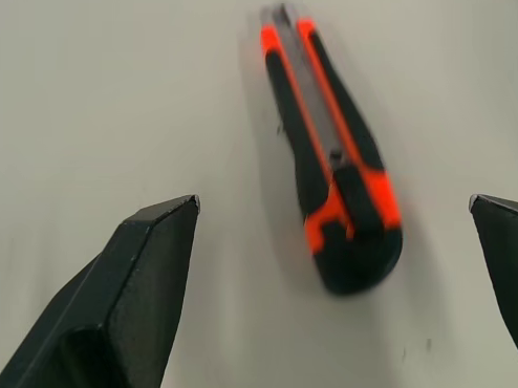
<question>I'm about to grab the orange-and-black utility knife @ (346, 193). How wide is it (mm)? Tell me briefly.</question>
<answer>To fit around the orange-and-black utility knife @ (346, 193), the fingers should spread 29mm.</answer>
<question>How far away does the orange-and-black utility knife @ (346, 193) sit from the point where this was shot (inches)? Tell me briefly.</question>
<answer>The camera sees the orange-and-black utility knife @ (346, 193) at a depth of 5.5in.</answer>
